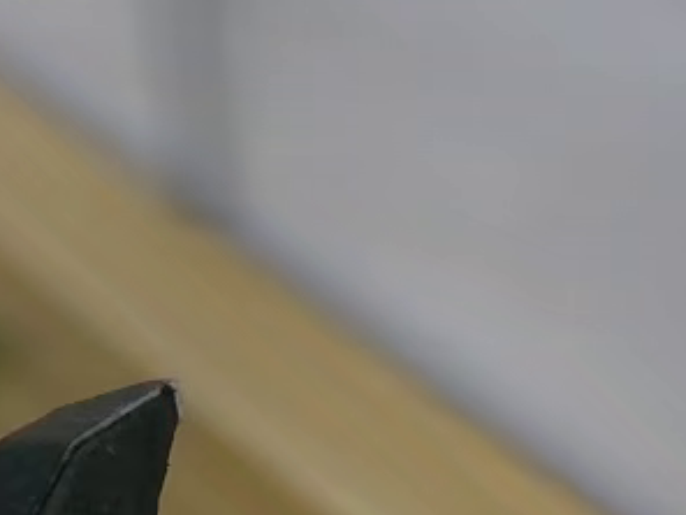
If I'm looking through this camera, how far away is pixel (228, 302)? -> 30.9 centimeters
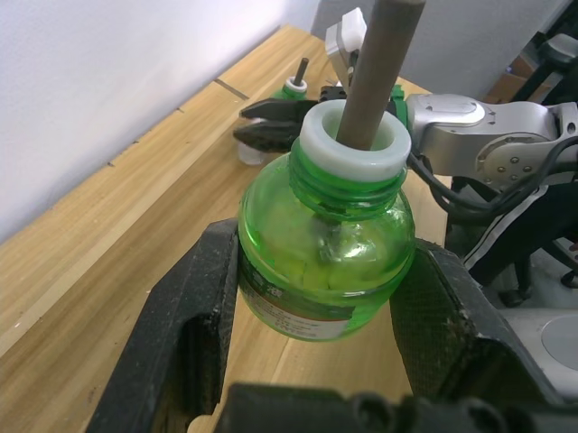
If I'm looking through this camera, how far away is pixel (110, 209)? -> 28.4 centimeters
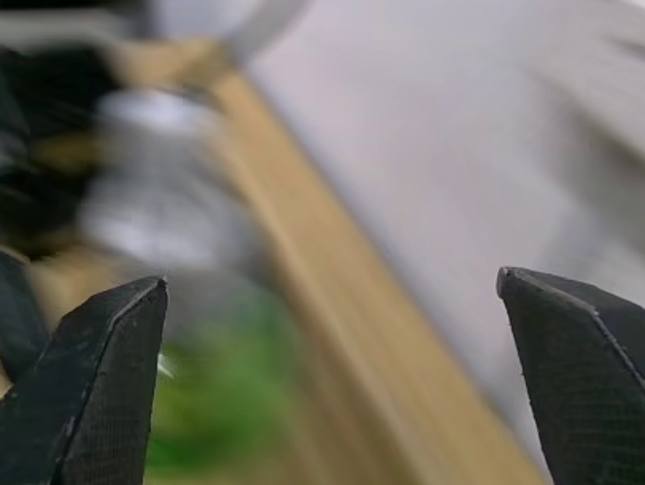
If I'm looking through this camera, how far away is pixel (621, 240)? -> 27.2 centimeters
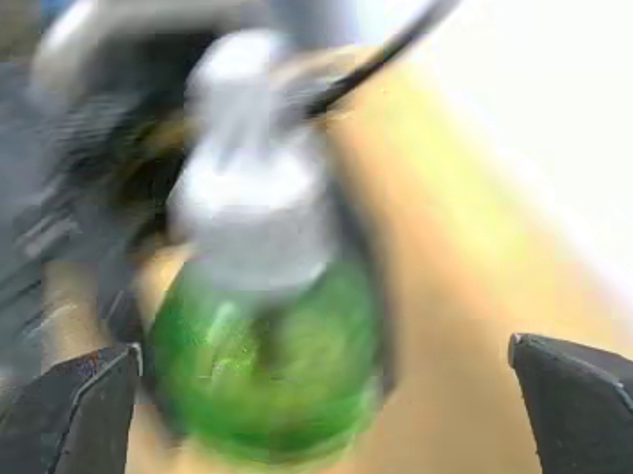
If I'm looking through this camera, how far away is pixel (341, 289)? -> 14.0 centimeters
